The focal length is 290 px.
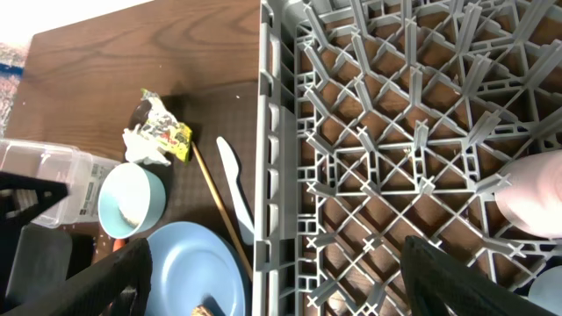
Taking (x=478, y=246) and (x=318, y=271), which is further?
(x=318, y=271)

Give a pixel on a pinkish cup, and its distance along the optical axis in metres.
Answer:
(536, 193), 0.203 metres

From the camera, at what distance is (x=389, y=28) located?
1.218 ft

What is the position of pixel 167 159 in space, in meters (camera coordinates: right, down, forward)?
(-0.191, 0.005, 0.491)

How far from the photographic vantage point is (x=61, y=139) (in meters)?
0.650

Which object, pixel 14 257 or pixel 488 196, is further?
pixel 14 257

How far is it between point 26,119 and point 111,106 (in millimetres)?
339

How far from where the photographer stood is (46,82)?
2.409ft

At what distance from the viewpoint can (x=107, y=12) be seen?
2.224ft

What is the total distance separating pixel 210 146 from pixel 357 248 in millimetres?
269

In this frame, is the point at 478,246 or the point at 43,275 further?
the point at 43,275

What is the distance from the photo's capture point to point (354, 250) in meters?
0.338

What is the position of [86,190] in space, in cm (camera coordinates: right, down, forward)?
(-31.8, 5.6, 46.8)

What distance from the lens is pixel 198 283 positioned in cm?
41.3

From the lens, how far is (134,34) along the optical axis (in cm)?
61.3

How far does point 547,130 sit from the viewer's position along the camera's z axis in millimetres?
269

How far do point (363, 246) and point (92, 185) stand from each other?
442 mm

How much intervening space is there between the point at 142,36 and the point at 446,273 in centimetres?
68.8
